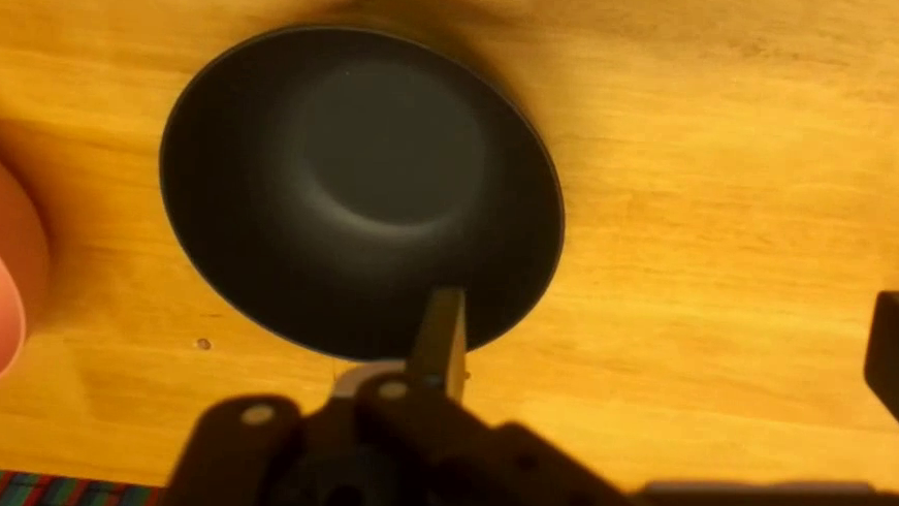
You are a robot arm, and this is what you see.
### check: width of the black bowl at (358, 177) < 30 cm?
Yes

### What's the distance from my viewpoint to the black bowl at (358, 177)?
389 mm

